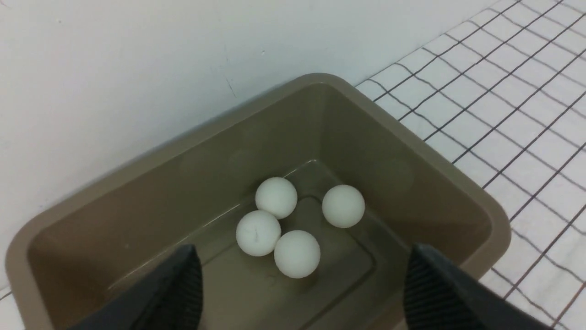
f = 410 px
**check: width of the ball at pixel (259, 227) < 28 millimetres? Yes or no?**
No.

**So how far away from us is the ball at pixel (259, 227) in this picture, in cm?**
36.0 centimetres.

